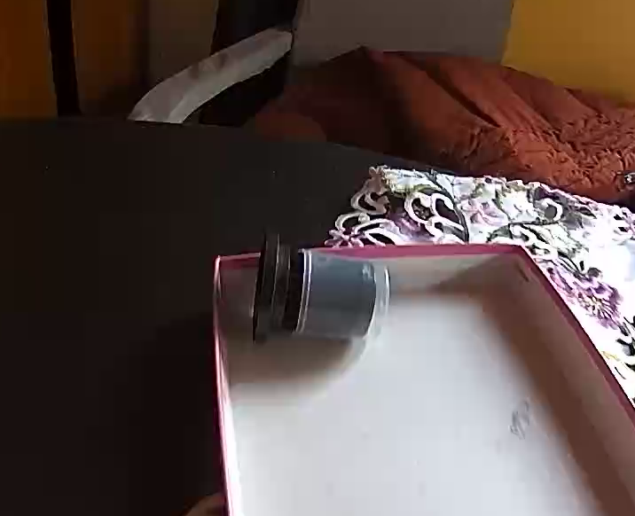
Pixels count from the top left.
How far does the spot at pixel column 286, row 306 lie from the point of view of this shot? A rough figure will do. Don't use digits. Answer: Twenty-six centimetres
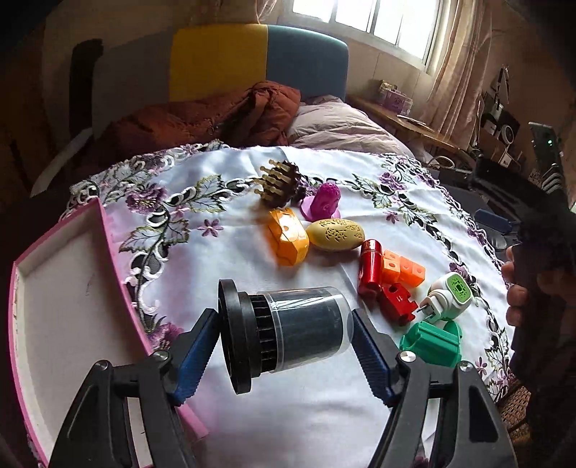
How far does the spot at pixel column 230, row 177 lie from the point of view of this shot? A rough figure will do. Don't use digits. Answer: Thirty-one centimetres
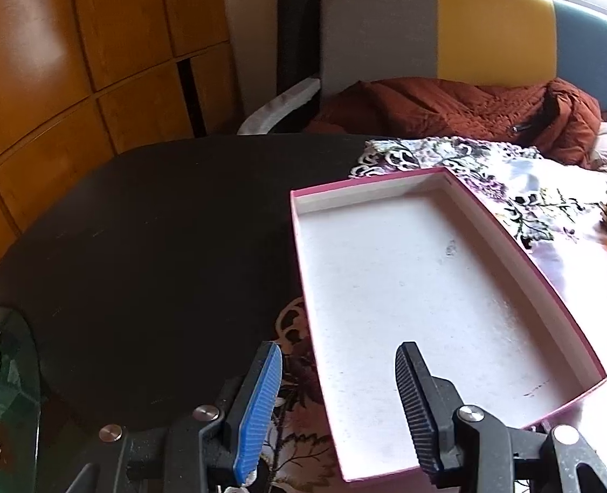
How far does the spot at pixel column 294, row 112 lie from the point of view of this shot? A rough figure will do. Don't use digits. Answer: One hundred centimetres
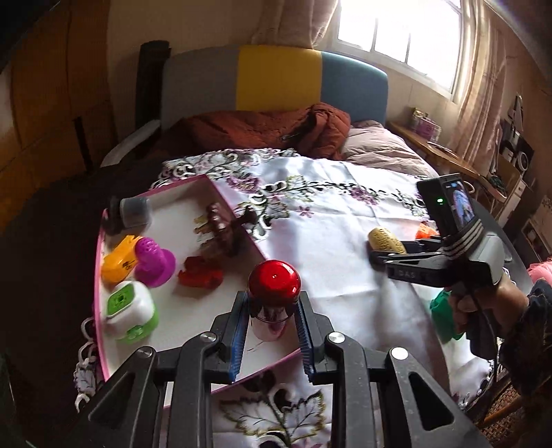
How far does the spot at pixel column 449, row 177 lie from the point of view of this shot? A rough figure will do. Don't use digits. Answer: Fifteen centimetres
